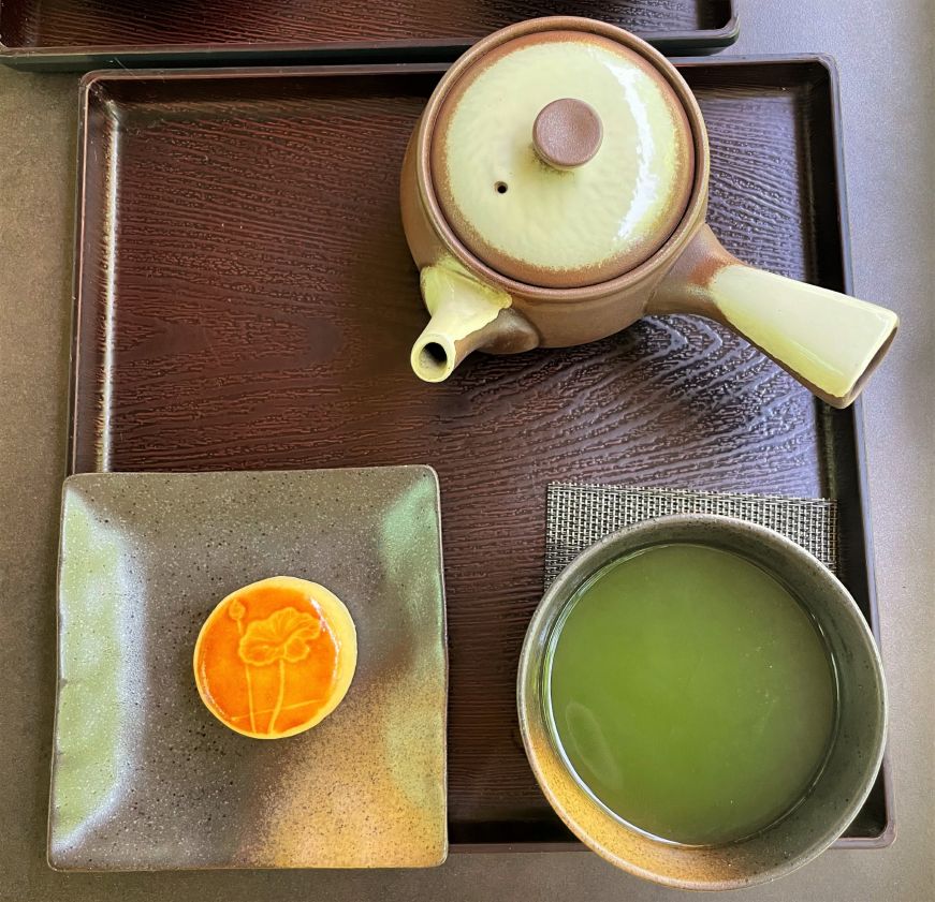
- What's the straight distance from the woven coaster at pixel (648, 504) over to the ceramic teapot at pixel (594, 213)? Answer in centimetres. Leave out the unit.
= 11.4
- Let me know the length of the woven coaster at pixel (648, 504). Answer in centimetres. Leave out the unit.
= 10.1
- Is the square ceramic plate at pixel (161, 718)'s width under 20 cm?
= Yep
